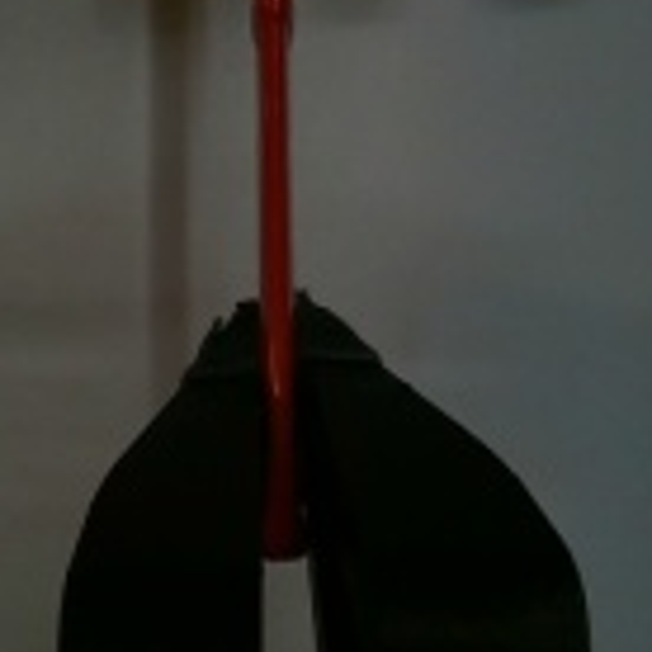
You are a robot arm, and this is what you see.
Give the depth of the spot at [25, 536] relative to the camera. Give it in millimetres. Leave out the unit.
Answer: 187
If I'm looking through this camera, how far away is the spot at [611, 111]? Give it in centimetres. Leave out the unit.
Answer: 19.0
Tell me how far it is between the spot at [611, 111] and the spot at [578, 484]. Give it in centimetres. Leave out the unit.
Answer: 6.8
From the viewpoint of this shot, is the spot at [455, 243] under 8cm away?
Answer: No
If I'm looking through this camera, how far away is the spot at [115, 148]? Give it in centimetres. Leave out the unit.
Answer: 18.9
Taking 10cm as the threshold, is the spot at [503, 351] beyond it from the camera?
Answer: Yes
